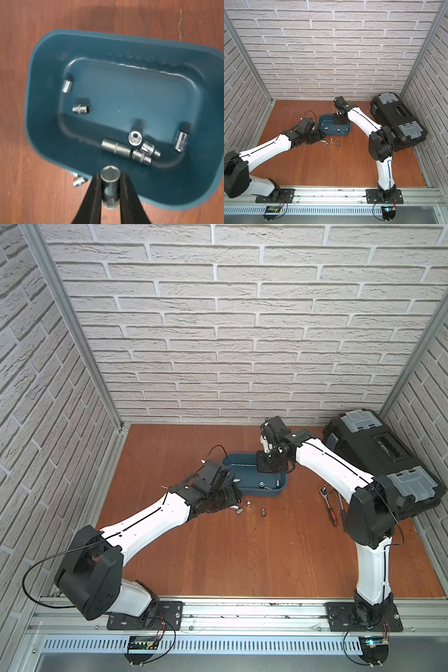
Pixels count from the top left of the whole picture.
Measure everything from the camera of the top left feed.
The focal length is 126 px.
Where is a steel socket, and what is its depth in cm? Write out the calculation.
Location: (110, 191)
Edges: (110, 165), (110, 209)
Size in pixels = 209 − 165 = 44 px
Actual size ≈ 3.0 cm
Distance from the camera = focal length × actual size / size in pixels = 126 × 3.0 / 44 = 8.6 cm
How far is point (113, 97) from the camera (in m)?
0.206
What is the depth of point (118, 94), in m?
0.204
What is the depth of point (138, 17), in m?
0.187
